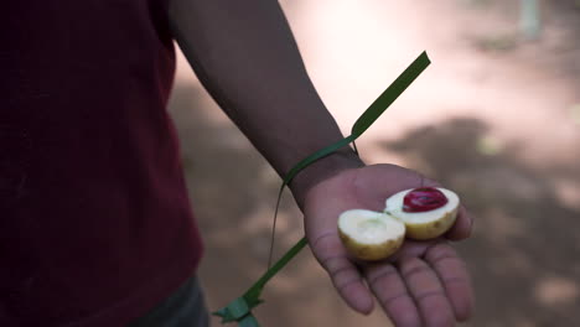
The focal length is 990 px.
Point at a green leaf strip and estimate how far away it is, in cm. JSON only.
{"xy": [391, 94], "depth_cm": 79.5}
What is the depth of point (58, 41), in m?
0.72
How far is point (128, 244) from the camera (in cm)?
80.6
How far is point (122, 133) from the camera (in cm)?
77.2
